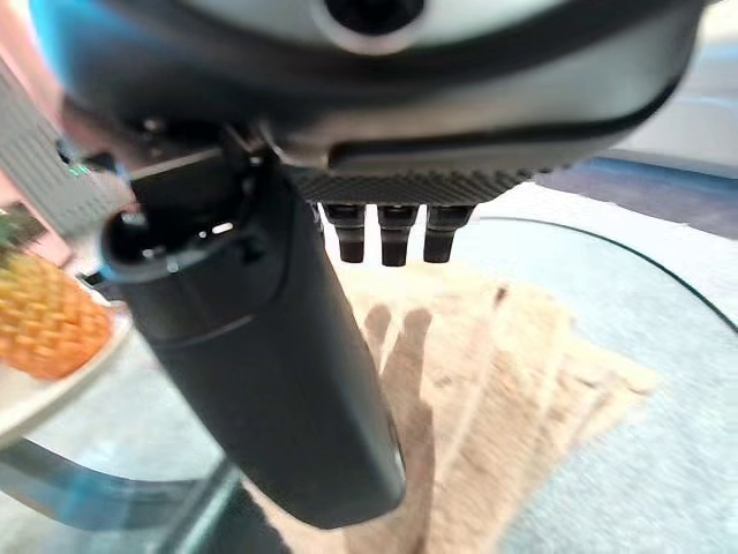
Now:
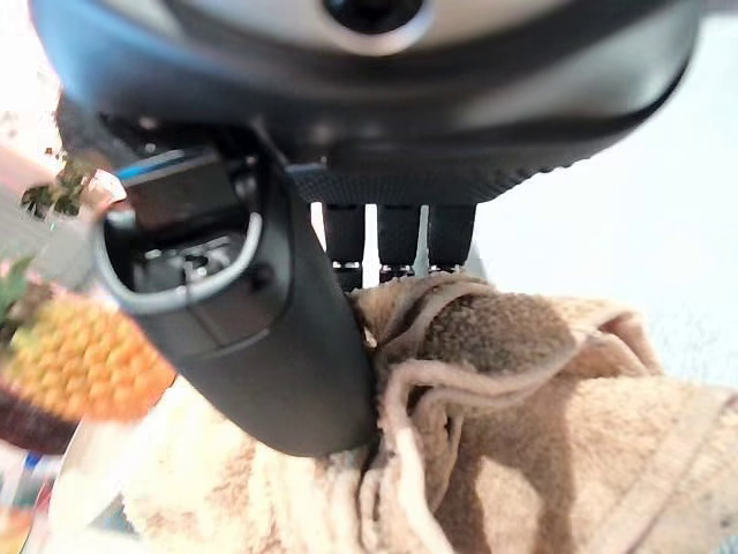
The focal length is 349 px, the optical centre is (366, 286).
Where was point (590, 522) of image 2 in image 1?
out of view
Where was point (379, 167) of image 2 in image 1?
on the gripper
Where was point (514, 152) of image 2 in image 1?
on the gripper
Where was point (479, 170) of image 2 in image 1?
on the gripper
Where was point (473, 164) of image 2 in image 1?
on the gripper
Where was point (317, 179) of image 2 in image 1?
on the gripper
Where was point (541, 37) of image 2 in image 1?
on the gripper
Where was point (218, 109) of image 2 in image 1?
on the gripper
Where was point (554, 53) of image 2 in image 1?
on the gripper
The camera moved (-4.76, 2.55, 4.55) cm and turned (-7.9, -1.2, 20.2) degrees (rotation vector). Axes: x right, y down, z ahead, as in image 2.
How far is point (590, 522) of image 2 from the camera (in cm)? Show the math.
Match in image 1: out of view, so can't triangulate
Depth by eye ≈ 9.0 cm
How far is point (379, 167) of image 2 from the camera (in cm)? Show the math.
Match in image 1: it moves with the camera, so can't triangulate
Depth by eye ≈ 6.3 cm
